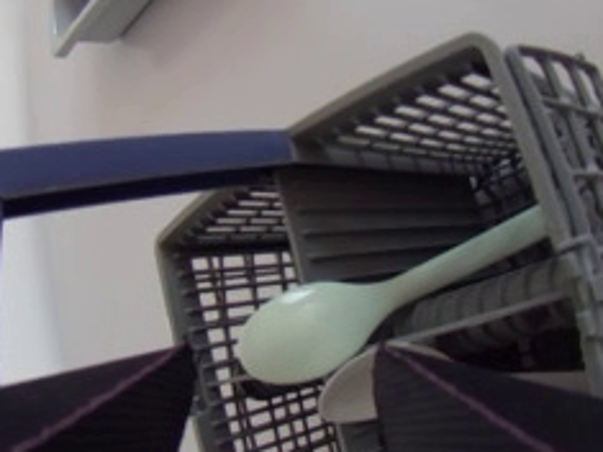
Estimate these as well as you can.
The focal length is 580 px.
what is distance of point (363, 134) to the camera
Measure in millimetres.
173 millimetres.
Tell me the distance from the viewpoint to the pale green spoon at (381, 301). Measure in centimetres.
16.2 centimetres.
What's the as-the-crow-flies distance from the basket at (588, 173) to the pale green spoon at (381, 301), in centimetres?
6.7 centimetres.
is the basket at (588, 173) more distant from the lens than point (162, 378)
Yes.
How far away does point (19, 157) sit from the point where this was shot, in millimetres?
116 millimetres.
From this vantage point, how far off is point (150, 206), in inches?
17.9 inches.
